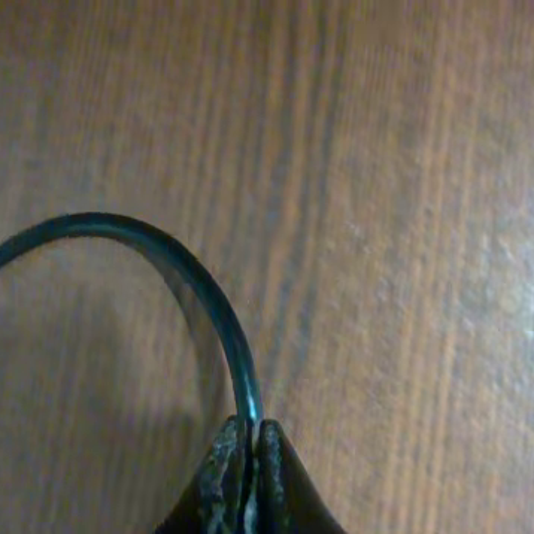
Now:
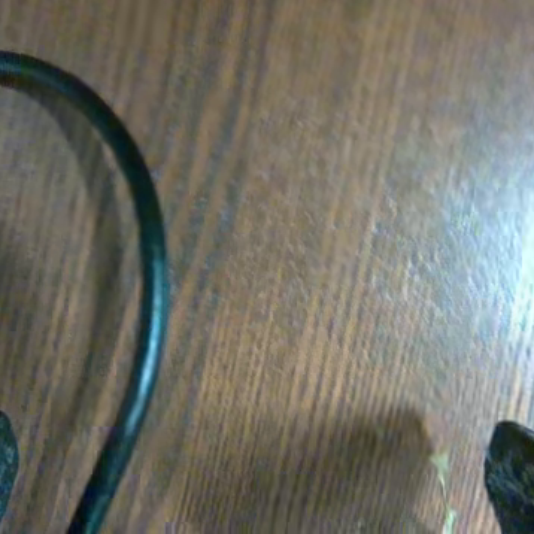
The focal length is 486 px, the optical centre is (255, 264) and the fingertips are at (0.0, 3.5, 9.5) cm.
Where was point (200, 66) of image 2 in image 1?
[265, 203]
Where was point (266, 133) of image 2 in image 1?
[333, 262]
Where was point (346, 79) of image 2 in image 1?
[409, 203]
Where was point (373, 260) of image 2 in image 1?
[455, 384]
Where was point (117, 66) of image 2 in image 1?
[190, 209]
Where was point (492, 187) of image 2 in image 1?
out of view
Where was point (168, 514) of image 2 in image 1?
out of view
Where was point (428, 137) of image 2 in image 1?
[500, 254]
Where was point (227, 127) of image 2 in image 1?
[296, 259]
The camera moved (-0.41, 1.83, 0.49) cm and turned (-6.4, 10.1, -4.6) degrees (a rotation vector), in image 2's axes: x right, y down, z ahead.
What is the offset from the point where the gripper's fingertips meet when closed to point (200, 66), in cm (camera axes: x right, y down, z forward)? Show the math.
Same point in image 1: (265, 203)
Lens distortion: small
Corrected for the turn = (265, 203) rotated by (6.4, -10.1, 4.6) degrees = (185, 143)
Shift in y = 143 - 66 = 77 px
Pixels from centre = 143 - 264 = -121 px
Depth = (focal length · move down - pixels from centre · move ahead) / shift = (486 · 1.83 - (-121) · 0.49) / 77 = (889.38 - (-59.29)) / 77 = 948.67 / 77 = 12.3 cm
Right of the camera = (x - centre x) · depth / focal length = (200 - 255) · 12.3 / 486 = -1.4 cm
Down from the camera = (y - centre y) · depth / focal length = (66 - 264) · 12.3 / 486 = -5.0 cm
From the fingertips = (right, down, depth) - fingertips = (-1.4, -5.0, 12.3) - (0.0, 3.5, 9.5) = (-1.4, -8.5, 2.8) cm
Between the fingers? no
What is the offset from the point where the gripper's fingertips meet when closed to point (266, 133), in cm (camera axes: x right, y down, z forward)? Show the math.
Same point in image 1: (333, 262)
Lens distortion: small
Corrected for the turn = (333, 262) rotated by (6.4, -10.1, 4.6) degrees = (249, 211)
Shift in y = 211 - 133 = 78 px
Pixels from centre = 211 - 264 = -53 px
Depth = (focal length · move down - pixels from centre · move ahead) / shift = (486 · 1.83 - (-53) · 0.49) / 78 = (889.38 - (-25.97)) / 78 = 915.35 / 78 = 11.7 cm
Right of the camera = (x - centre x) · depth / focal length = (266 - 255) · 11.7 / 486 = 0.3 cm
Down from the camera = (y - centre y) · depth / focal length = (133 - 264) · 11.7 / 486 = -3.2 cm
From the fingertips = (right, down, depth) - fingertips = (0.3, -3.2, 11.7) - (0.0, 3.5, 9.5) = (0.3, -6.7, 2.2) cm
Between the fingers? no
